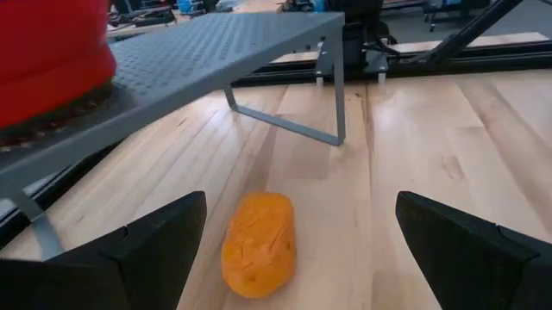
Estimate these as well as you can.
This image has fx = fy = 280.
Question: distance the spot at pixel (451, 210) and the spot at pixel (274, 133)
Options: 0.164 m | 0.327 m | 0.082 m
Answer: 0.327 m

Question: distance the spot at pixel (34, 15) and the spot at pixel (484, 252)
Options: 0.119 m | 0.186 m | 0.076 m | 0.049 m
Answer: 0.186 m

Question: distance the spot at pixel (210, 181) and the spot at pixel (439, 143)
Options: 0.276 m | 0.155 m
Answer: 0.276 m

Question: Is the distance from the camera to the spot at pixel (439, 143) smaller than the distance from the camera to the spot at pixel (274, 133)?
Options: Yes | No
Answer: Yes

Question: From this vantage point, how far off is the spot at pixel (210, 181)?
Options: 0.339 m | 0.191 m
Answer: 0.339 m

